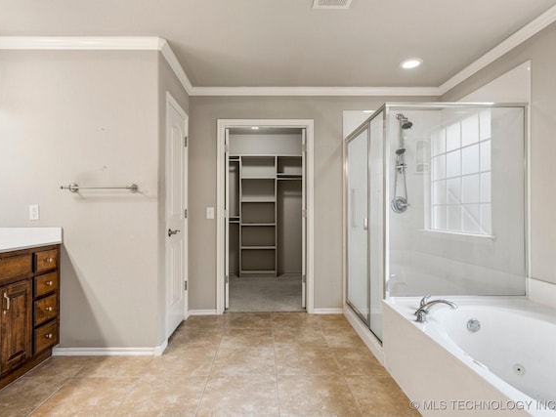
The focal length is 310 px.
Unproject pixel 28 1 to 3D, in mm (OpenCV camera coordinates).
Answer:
(-1566, -1302, 1950)

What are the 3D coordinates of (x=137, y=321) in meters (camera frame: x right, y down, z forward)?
(-1.08, 0.87, 2.39)

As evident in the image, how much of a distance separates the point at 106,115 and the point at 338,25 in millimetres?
1850

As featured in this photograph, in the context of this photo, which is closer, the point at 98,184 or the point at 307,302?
the point at 98,184

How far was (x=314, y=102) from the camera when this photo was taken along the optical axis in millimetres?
3381

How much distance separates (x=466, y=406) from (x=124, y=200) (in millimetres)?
2404

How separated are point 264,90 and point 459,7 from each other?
1.85 m

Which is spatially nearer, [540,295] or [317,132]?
[540,295]

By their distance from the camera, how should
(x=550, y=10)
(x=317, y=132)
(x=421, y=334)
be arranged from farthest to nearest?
(x=317, y=132), (x=550, y=10), (x=421, y=334)

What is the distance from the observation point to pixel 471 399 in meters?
1.25

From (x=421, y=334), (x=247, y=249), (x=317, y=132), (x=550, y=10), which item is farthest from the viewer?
(x=247, y=249)

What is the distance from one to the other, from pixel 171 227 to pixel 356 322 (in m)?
1.90

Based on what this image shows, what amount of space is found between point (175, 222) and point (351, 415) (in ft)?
6.79

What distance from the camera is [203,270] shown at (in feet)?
10.9

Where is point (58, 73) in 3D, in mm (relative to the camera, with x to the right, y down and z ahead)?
(-1690, -1037, 2387)

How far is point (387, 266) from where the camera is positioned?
232 cm

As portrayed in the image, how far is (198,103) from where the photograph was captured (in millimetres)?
3346

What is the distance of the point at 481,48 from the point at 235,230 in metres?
4.13

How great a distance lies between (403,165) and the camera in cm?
236

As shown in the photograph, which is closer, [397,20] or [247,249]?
[397,20]

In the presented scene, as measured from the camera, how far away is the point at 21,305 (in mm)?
2001

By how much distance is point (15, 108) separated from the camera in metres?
2.37

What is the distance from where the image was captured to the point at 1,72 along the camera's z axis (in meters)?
2.37
